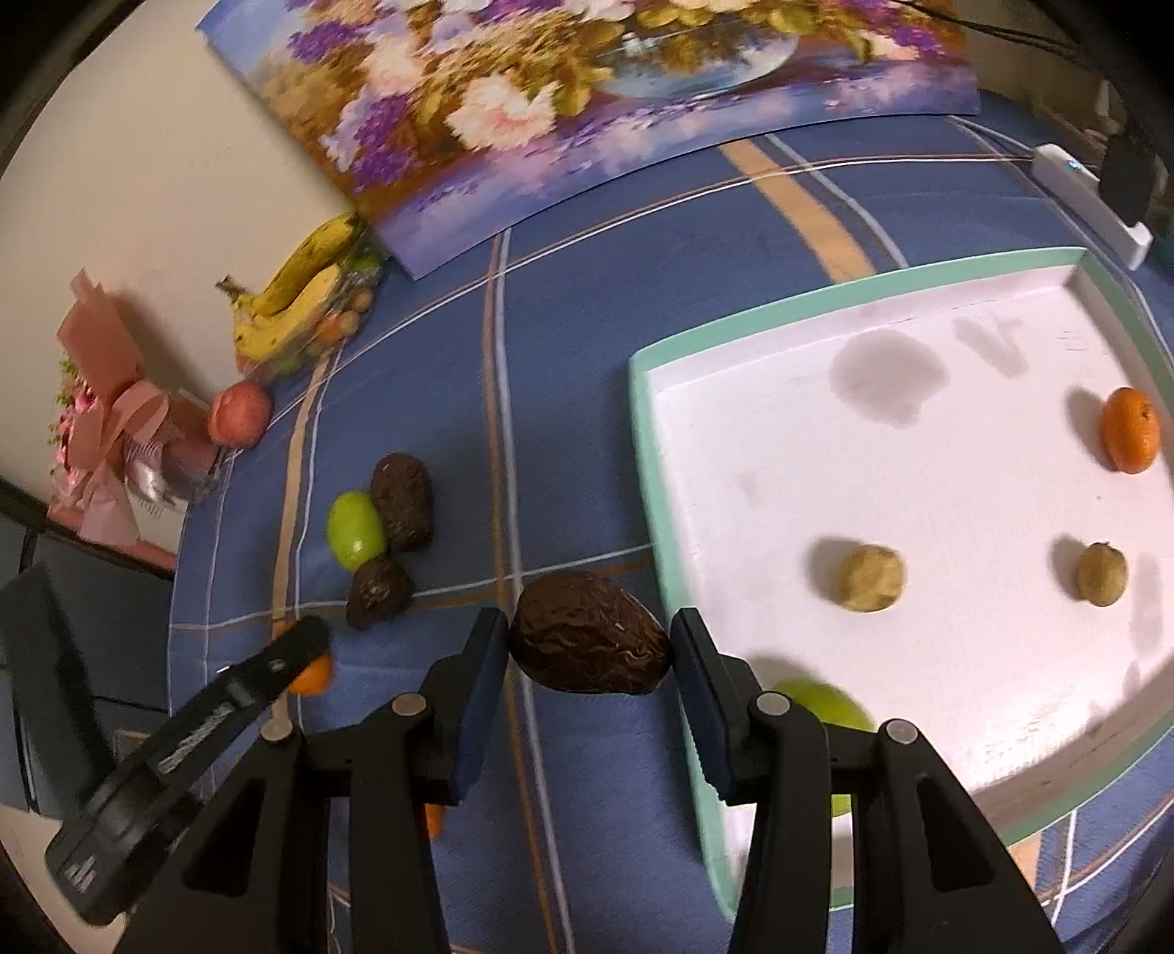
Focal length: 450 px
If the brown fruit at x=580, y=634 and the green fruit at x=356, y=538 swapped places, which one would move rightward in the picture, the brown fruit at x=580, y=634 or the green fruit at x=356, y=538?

The green fruit

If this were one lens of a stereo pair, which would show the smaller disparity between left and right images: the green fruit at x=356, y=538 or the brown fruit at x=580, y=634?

The green fruit

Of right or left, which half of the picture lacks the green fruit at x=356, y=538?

Right

